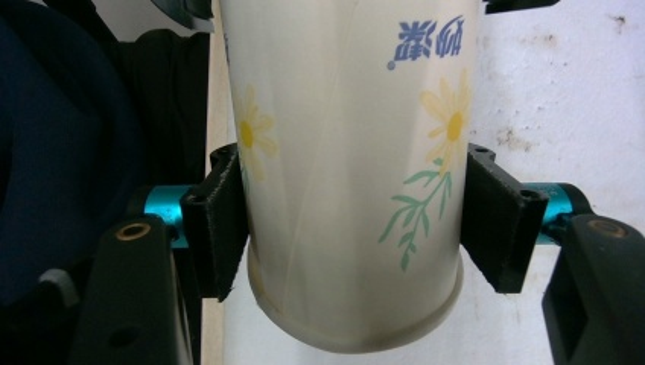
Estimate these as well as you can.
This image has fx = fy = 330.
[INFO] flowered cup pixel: (350, 175)
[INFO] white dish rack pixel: No white dish rack in view.
